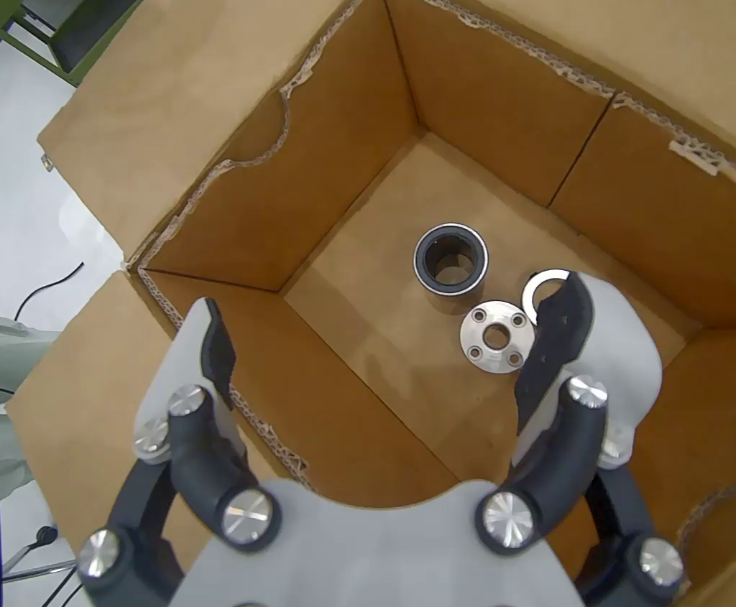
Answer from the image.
How much distance separates the camera from the round metal flange @ (x=496, y=338)?

28.1 centimetres

What distance separates the spot at pixel (x=156, y=192) from the spot at pixel (x=553, y=166)?

25.1 centimetres

Compute the depth of the thin washer @ (x=536, y=283) in camera coordinates.

26.0 centimetres

At what distance from the camera does the spot at pixel (x=156, y=192) appear?

20.5 centimetres

Say the depth of the spot at pixel (x=297, y=355).

26.7 centimetres

